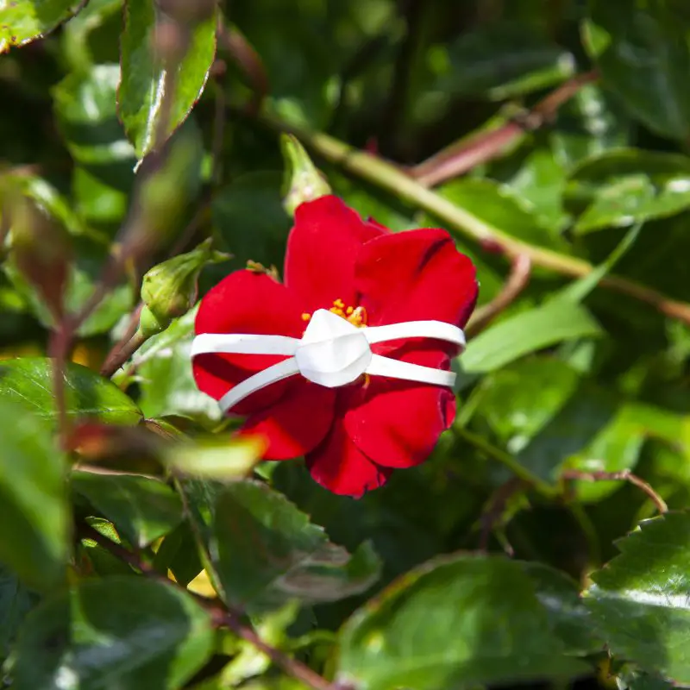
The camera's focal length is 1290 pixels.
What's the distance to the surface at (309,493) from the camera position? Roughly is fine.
27 cm

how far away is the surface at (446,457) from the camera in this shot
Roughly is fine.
32 cm

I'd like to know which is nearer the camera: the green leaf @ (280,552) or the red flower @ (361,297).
the green leaf

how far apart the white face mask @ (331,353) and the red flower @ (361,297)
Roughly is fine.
2 cm

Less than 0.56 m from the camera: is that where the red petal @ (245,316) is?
yes

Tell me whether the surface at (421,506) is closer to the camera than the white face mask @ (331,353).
no

